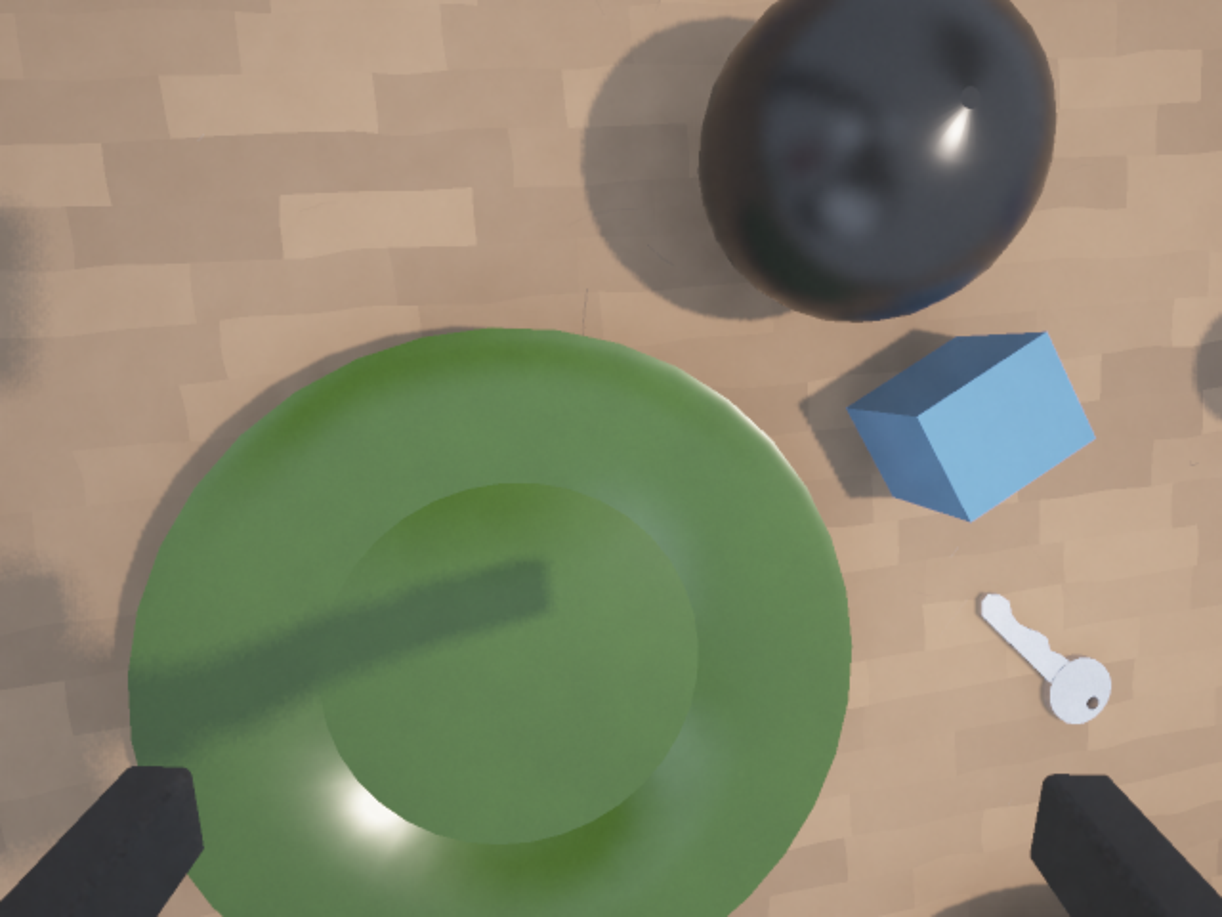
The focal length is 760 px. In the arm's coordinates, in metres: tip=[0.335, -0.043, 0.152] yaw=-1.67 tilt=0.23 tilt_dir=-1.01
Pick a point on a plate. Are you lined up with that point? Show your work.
Plate: pixel (495, 642)
Going straight down, the gripper lands at: (543, 577)
Error right in the image ≈ -0.012 m
Error up in the image ≈ -0.015 m
Image right, in the arm's axes = (cos(yaw), sin(yaw)) = (cos(-1.67), sin(-1.67)) = (-0.099, -0.995)
Image up, in the arm's axes = (-sin(yaw), cos(yaw)) = (0.995, -0.099)
Move = error right × image right + error up × image up = -0.012 × (-0.099, -0.995) + (-0.015) × (0.995, -0.099) = (-0.014, 0.013) m
Goal = tip + move = (0.335, -0.043) + (-0.014, 0.013) = (0.321, -0.030) m
Length of the move = √((-0.014)² + 0.013²) = 0.019 m
Lined up (within 0.02 m)? 0.019 < 0.02, so yes
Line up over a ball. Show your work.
Ball: pixel (875, 149)
Going straight down, the gripper lands at: (543, 577)
Error right in the image ≈ 0.050 m
Error up in the image ≈ 0.085 m
Image right, in the arm's axes = (cos(yaw), sin(yaw)) = (cos(-1.67), sin(-1.67)) = (-0.099, -0.995)
Image up, in the arm's axes = (-sin(yaw), cos(yaw)) = (0.995, -0.099)
Move = error right × image right + error up × image up = 0.050 × (-0.099, -0.995) + 0.085 × (0.995, -0.099) = (0.080, -0.058) m
Goal = tip + move = (0.335, -0.043) + (0.080, -0.058) = (0.415, -0.101) m
Length of the move = √(0.080² + (-0.058)²) = 0.099 m
Already lined up (within 0.02 m)? 0.099 ≥ 0.02, so no
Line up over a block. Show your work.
Block: pixel (972, 423)
Going straight down, the gripper lands at: (543, 577)
Error right in the image ≈ 0.092 m
Error up in the image ≈ 0.038 m
Image right, in the arm's axes = (cos(yaw), sin(yaw)) = (cos(-1.67), sin(-1.67)) = (-0.099, -0.995)
Image up, in the arm's axes = (-sin(yaw), cos(yaw)) = (0.995, -0.099)
Move = error right × image right + error up × image up = 0.092 × (-0.099, -0.995) + 0.038 × (0.995, -0.099) = (0.029, -0.095) m
Goal = tip + move = (0.335, -0.043) + (0.029, -0.095) = (0.364, -0.138) m
Length of the move = √(0.029² + (-0.095)²) = 0.099 m
Already lined up (within 0.02 m)? 0.099 ≥ 0.02, so no
